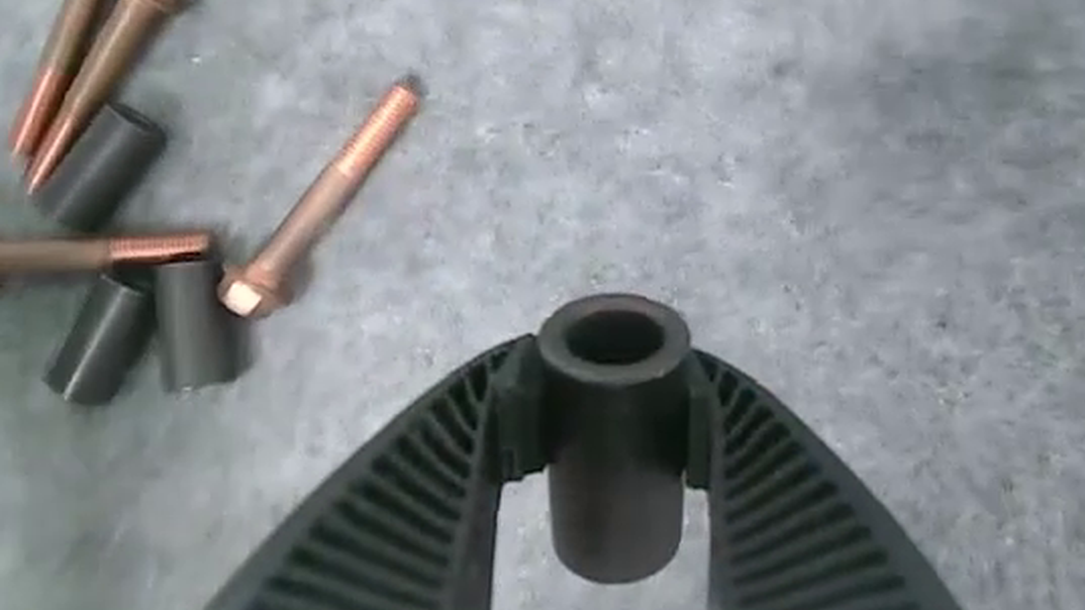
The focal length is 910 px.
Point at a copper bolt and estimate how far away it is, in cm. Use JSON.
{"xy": [257, 289], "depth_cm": 24.4}
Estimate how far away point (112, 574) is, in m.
0.257
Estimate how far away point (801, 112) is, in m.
0.250
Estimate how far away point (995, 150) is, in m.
0.246
